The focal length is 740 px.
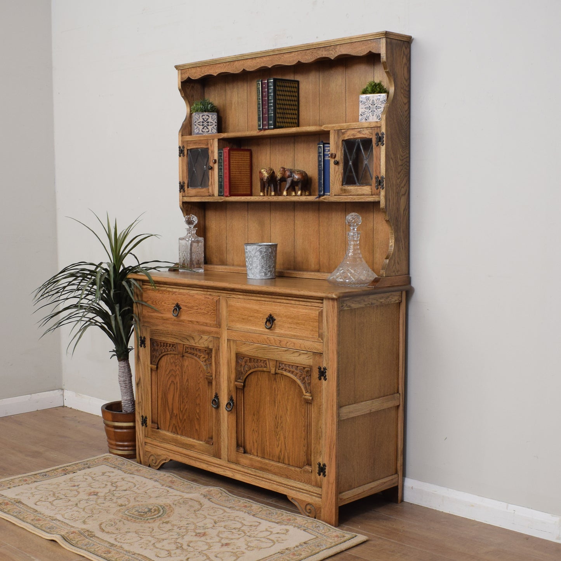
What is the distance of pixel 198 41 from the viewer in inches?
156

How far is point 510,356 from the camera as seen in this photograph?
9.44 feet

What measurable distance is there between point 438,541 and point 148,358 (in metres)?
1.61

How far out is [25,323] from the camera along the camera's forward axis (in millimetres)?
4770

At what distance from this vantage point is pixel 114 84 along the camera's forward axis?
4438 mm

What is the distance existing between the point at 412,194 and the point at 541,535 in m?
1.45

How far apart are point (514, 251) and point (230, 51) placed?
6.08 feet

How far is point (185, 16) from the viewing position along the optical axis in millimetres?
4016

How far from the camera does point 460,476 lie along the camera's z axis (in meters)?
3.07

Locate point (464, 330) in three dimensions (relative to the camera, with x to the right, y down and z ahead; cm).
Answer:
(75, 21, 301)

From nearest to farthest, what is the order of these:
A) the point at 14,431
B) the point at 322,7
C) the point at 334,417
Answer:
the point at 334,417 → the point at 322,7 → the point at 14,431

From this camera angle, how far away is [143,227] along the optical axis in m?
4.34

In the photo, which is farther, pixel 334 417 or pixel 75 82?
pixel 75 82

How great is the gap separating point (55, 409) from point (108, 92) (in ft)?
6.81

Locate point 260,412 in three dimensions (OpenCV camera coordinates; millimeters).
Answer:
(-86, 560, 3131)

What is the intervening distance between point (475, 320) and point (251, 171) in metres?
1.34

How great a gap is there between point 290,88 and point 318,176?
0.48 metres

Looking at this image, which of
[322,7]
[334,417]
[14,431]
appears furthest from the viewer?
[14,431]

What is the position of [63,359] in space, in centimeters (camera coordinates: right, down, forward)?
(-146, 53, 495)

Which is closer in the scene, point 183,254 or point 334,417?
point 334,417

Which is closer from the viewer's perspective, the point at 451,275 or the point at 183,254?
the point at 451,275

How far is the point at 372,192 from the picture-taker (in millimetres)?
3006

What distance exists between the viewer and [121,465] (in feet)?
11.9
